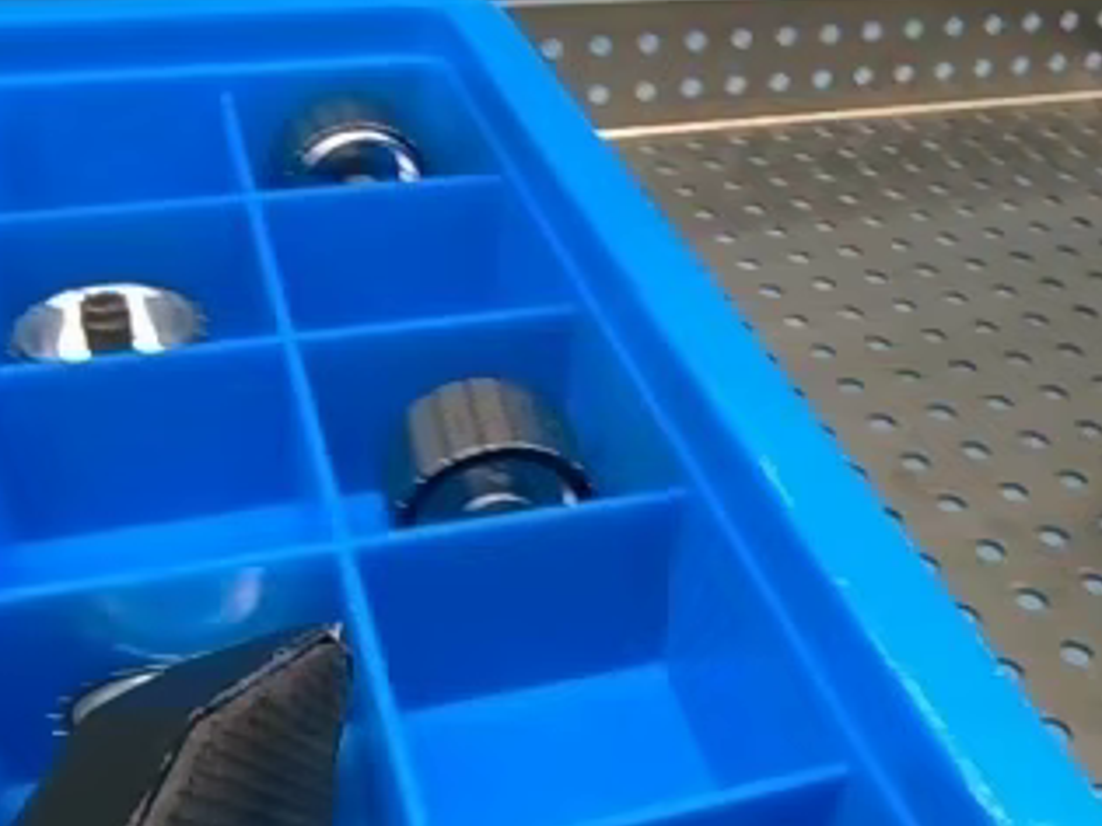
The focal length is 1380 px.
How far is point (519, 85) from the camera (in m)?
0.29
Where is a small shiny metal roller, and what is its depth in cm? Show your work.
Location: (82, 323)
Opposite edges: (17, 331), (197, 310)
Size in pixels = sqrt((197 - 17)**2 + (331 - 310)**2) = 181 px
True size ~ 3.1 cm
Depth = focal length * true size / size in pixels = 1380 * 3.1 / 181 = 23.6 cm
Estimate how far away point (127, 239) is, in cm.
26.3
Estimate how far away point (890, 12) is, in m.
0.46
